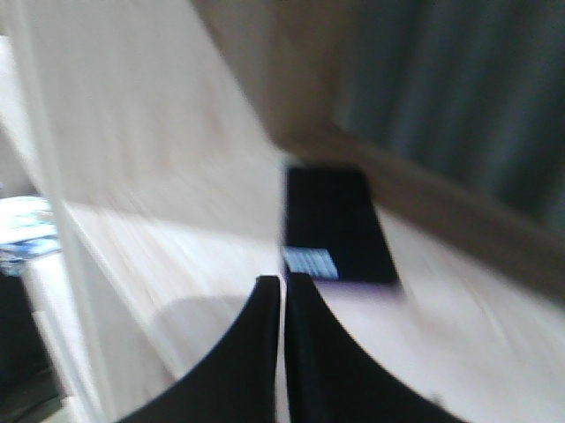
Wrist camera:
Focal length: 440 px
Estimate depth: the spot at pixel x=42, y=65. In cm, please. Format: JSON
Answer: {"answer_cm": 28.0}
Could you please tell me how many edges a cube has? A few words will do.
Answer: Twelve edges
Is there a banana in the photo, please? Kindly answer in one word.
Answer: No
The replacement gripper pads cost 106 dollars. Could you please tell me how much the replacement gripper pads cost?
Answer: 106 dollars
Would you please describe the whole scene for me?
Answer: The blurry photo looks into what seems to be a pale wooden shelf or compartment, with a dark flat item lying on its surface. A black gripper reaches in from the bottom of the view. On the left, beyond a pale upright panel, there is a blurred background with some dark areas and a bluish patterned item.
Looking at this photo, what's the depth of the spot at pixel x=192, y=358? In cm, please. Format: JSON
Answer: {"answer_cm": 22.6}
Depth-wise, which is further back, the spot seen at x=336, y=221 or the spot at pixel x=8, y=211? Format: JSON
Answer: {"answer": "spot at pixel x=8, y=211"}
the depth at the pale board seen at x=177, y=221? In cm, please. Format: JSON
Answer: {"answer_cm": 32.7}
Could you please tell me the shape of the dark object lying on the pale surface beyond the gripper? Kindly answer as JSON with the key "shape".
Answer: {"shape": "rectangular"}
